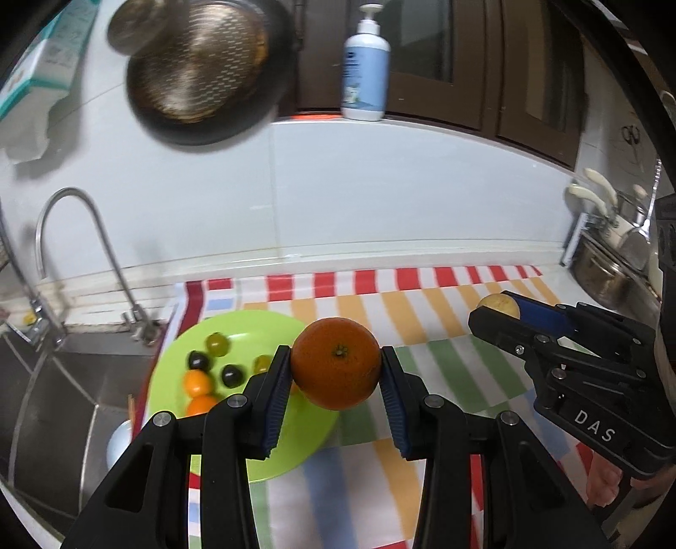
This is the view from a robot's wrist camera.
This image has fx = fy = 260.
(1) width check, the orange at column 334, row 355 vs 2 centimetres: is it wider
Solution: yes
